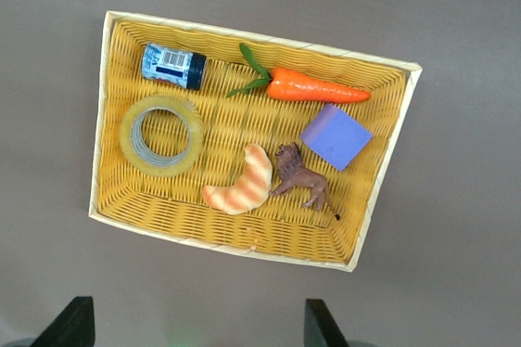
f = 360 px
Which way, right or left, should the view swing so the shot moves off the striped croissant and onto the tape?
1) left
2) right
1) left
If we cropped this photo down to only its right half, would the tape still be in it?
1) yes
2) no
2) no
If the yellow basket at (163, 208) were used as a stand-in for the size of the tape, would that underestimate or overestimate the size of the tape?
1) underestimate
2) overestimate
2) overestimate
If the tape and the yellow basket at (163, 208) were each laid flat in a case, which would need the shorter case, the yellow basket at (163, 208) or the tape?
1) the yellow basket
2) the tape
2) the tape
